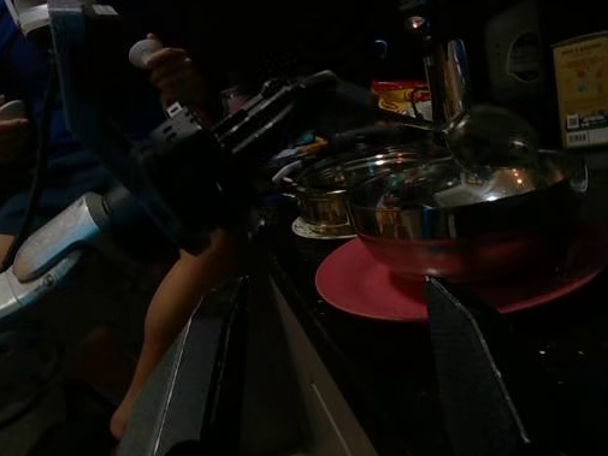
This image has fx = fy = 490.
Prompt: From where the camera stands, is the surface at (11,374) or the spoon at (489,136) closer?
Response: The surface at (11,374) is closest.

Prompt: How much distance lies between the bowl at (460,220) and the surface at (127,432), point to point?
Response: My estimate is 25.2 cm.

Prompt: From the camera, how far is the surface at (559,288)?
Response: Close to 28.5 cm.

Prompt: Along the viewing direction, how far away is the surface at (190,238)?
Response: Approximately 25.3 cm.

